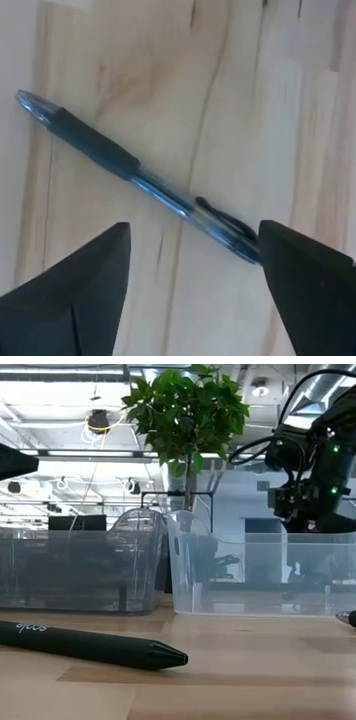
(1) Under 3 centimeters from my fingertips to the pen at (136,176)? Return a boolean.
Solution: False
